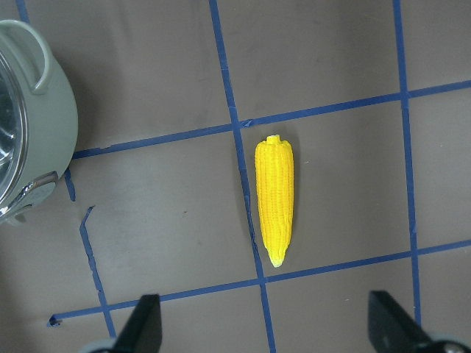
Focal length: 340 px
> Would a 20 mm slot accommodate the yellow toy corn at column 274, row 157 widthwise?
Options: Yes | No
No
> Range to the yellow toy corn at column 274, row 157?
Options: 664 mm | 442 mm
442 mm
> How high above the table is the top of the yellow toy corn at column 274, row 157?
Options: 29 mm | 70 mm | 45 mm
45 mm
